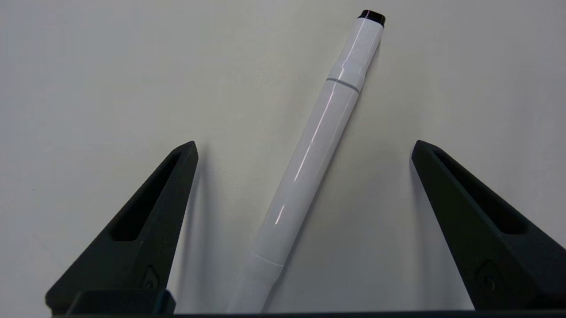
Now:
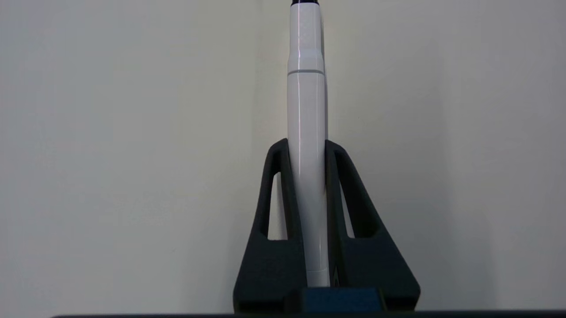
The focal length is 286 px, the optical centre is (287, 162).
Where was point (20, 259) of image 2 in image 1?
out of view
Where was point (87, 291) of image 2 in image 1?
out of view
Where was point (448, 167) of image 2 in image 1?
out of view
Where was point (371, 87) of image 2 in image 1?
out of view
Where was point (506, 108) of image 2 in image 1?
out of view
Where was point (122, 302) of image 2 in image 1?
out of view
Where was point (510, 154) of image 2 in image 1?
out of view
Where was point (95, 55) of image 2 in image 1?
out of view
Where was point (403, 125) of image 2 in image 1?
out of view
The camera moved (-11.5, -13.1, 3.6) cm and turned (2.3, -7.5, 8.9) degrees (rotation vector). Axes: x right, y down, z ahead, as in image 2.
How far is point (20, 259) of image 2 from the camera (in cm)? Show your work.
Same point in image 1: out of view, so can't triangulate
Depth ~ 16.1 cm
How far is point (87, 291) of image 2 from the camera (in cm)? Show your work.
Same point in image 1: out of view, so can't triangulate
Depth ~ 15.1 cm
